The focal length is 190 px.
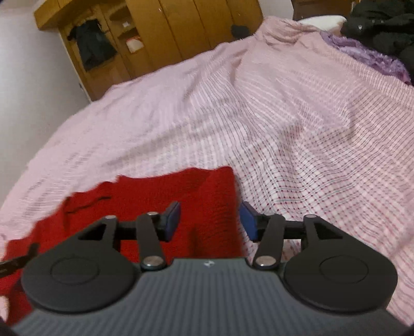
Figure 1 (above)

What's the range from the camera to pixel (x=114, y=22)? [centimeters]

217.4 cm or so.

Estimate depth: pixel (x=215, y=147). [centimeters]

Roughly 25.8 cm from the viewpoint.

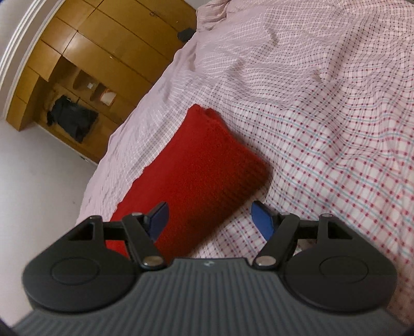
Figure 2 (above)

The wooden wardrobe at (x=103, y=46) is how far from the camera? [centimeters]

About 192.5 cm from the camera.

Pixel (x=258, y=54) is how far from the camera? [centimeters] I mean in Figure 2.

About 26.9 cm.

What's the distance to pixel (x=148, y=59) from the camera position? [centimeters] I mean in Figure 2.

Pixel (x=148, y=59) sits about 221.0 cm away.

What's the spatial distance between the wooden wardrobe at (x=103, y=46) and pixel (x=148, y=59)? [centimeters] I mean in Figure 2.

Looks like 67.7 cm.

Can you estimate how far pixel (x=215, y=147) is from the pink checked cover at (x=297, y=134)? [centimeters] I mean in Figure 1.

They're about 11.1 cm apart.

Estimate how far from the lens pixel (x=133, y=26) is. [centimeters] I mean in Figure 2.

Estimated at 190.8 cm.

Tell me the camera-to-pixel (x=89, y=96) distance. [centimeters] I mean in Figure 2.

262.0 cm, roughly.

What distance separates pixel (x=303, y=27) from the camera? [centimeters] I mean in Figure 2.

Its depth is about 21.5 cm.

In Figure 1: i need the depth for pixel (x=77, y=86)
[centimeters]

Maybe 268.2 cm.

